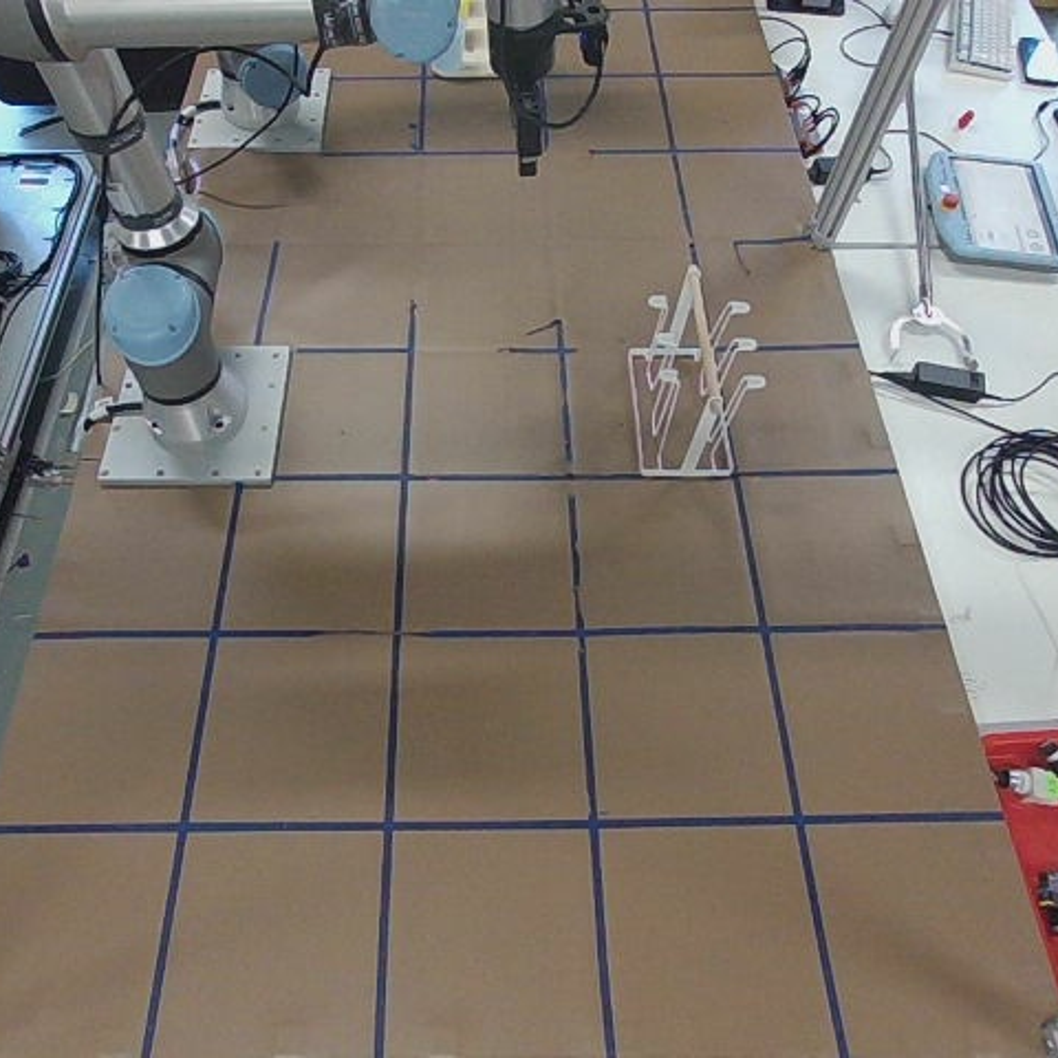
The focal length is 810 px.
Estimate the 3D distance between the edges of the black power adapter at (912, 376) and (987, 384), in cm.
11.7
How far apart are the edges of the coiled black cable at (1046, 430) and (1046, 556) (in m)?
0.224
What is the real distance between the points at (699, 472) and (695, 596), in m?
0.194
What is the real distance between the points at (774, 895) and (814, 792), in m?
0.129
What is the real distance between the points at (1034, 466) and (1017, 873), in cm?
64.4
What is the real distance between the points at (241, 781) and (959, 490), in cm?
111.9
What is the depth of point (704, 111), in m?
1.595
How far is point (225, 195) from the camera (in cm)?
145.3
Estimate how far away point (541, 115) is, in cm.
87.8
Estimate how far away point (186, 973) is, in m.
0.873
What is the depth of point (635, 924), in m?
0.891
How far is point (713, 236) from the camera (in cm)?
142.0
